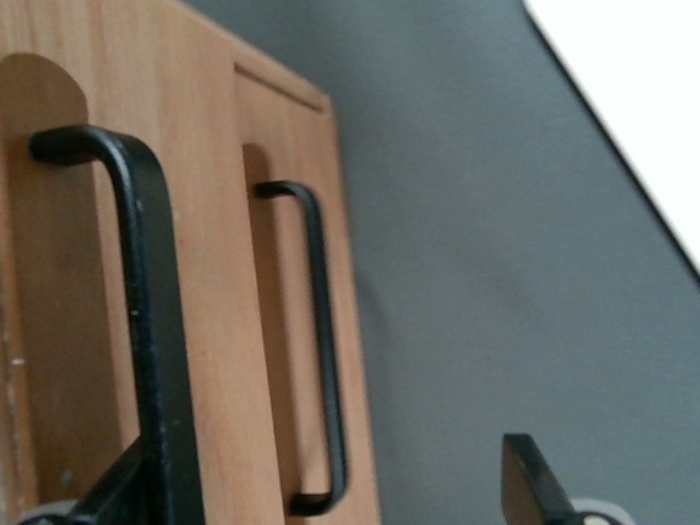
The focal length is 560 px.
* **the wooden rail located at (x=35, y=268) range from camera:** 15 centimetres
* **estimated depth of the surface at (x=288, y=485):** 29 centimetres
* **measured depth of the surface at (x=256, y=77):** 30 centimetres
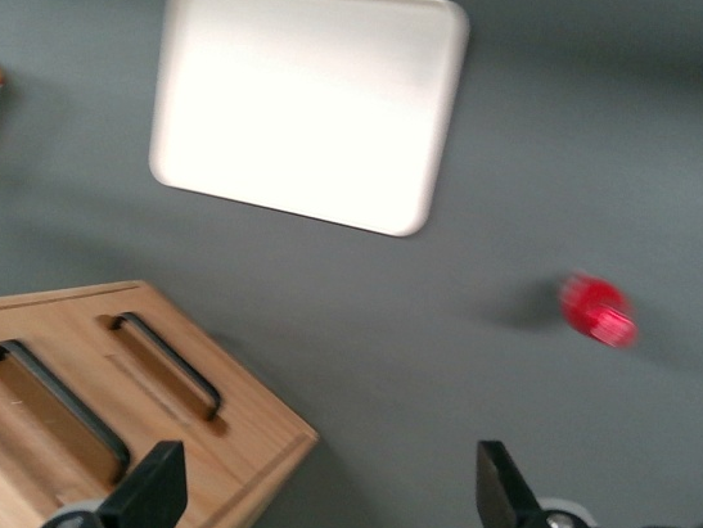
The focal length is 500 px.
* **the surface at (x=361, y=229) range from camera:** 61 centimetres
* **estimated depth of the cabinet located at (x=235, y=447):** 55 centimetres
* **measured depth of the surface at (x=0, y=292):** 80 centimetres
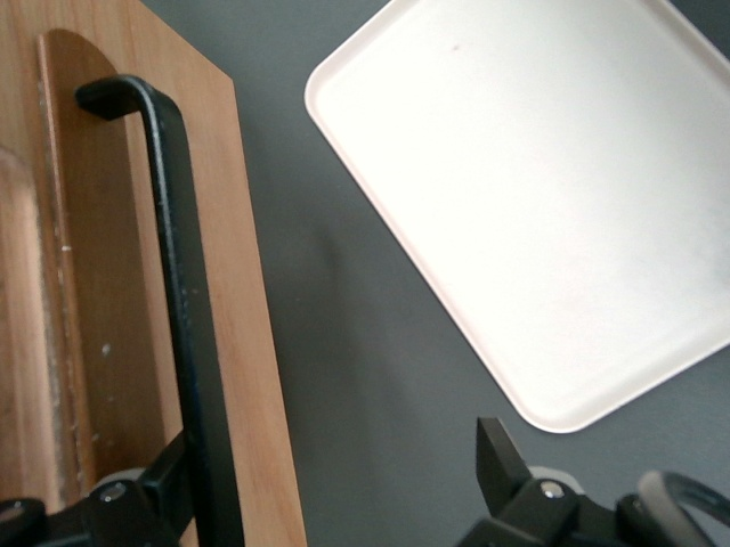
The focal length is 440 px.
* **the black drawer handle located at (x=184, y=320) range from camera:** 13 centimetres
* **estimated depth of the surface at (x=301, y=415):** 42 centimetres
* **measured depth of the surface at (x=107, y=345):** 14 centimetres
